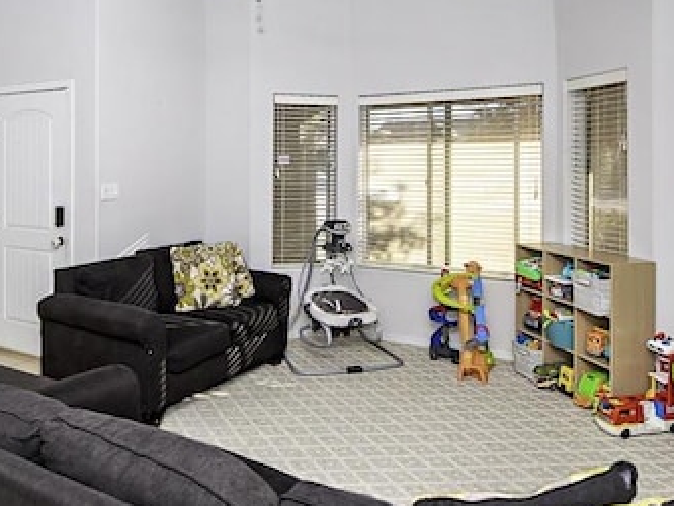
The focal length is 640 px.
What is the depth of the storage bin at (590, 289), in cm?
401.2
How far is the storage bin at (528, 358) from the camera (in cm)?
457.4
